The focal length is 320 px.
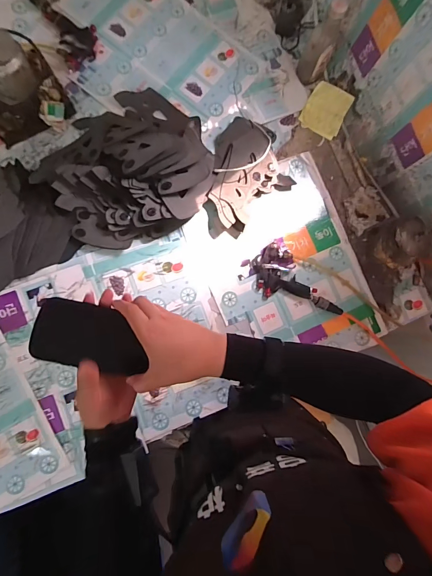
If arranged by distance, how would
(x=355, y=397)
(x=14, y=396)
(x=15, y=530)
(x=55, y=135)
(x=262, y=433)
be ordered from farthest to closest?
(x=15, y=530) > (x=55, y=135) > (x=14, y=396) > (x=262, y=433) > (x=355, y=397)

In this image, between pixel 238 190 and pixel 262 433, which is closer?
pixel 262 433

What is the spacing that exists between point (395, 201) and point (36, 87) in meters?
0.962

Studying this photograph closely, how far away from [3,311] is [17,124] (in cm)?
45.0

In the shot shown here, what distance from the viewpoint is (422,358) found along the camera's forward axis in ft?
3.222

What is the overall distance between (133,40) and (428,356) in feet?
4.077

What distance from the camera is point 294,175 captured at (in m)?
0.872

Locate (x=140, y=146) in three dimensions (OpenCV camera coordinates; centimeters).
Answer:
(-16.9, -31.9, 72.0)

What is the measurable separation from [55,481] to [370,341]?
84.2 centimetres

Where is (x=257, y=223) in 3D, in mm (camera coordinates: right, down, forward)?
(110, -169, 837)

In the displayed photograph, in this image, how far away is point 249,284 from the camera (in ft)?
2.711

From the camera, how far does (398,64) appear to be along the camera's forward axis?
0.738 metres

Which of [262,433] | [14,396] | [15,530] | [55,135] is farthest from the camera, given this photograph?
[15,530]

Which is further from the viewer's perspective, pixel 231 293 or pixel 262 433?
pixel 231 293

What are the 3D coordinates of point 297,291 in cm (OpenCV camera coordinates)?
(20.9, 1.0, 82.7)

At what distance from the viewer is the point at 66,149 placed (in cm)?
80.6

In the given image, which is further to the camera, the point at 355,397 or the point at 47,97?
the point at 47,97

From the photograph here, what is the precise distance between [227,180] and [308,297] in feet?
1.198

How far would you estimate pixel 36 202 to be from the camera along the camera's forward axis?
2.413ft

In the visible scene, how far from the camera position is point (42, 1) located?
0.871 metres

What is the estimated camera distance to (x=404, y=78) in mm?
737

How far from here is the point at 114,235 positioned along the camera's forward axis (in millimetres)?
776

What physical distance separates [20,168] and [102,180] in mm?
198
